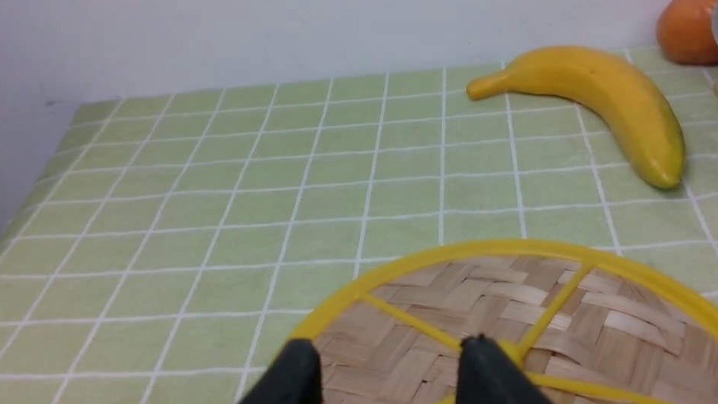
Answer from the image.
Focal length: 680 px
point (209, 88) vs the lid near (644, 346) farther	point (209, 88)
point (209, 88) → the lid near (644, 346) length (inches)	17.1
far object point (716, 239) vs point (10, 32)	point (10, 32)
